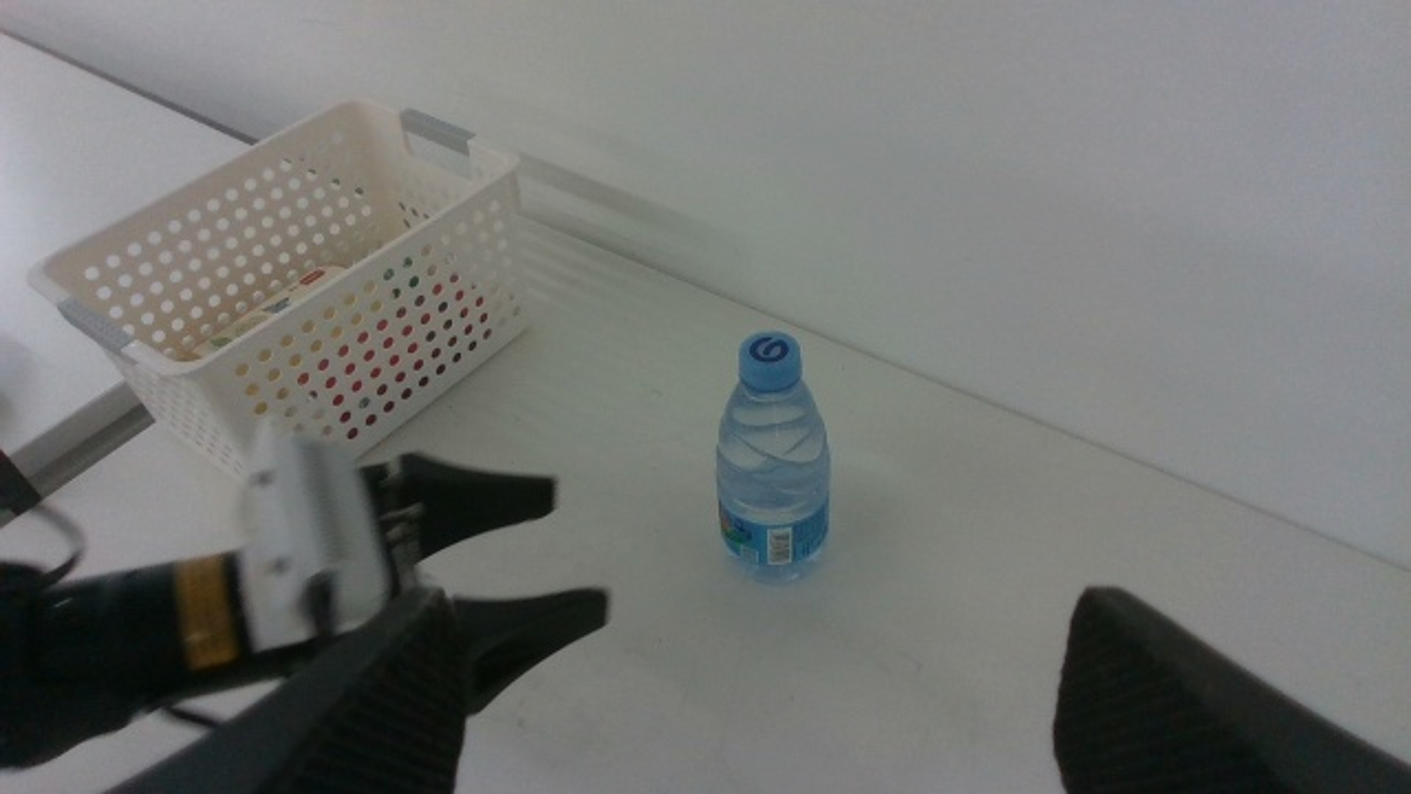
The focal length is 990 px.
Prompt: With respect to the basket near column 331, row 197, where is the bottle in depth from the camera: farther or closer?
Response: closer

Prompt: As seen in the frame, should the bottle be carried up or down to reach the basket near column 331, row 197?
Response: up

Prompt: I need to know whether the bottle is narrow enough for fingers that open to 10 centimetres. Is it? Yes or no?
Response: yes

